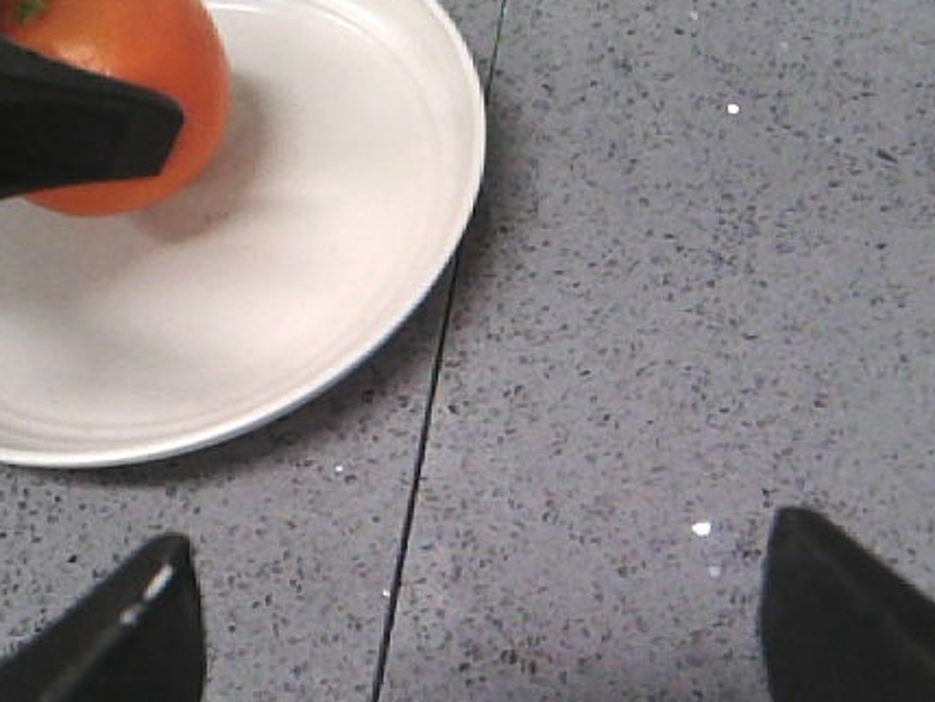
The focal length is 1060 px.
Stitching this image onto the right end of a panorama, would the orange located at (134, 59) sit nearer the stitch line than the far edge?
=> Yes.
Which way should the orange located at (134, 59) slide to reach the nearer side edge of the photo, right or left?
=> Left.
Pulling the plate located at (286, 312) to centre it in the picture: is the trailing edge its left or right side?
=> Left.
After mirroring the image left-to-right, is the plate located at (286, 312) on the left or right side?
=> Right.
